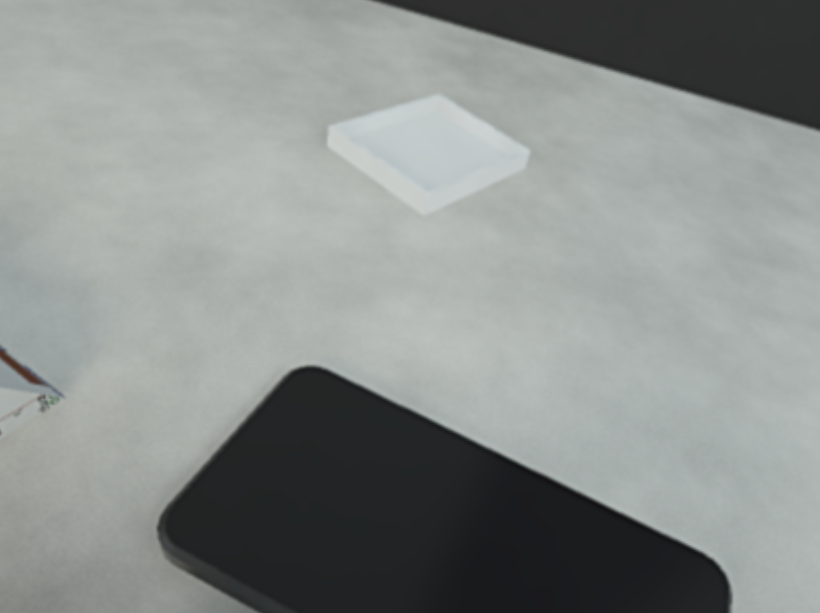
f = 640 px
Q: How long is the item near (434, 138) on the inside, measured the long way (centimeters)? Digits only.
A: 7.3
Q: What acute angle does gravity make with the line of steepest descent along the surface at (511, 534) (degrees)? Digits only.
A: 90
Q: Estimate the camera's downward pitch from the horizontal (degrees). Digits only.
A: 43
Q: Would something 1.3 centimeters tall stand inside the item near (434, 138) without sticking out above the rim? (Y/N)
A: N
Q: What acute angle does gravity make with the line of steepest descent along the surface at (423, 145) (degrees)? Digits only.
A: 90
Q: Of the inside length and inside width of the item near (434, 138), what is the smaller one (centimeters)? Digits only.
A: 6.0
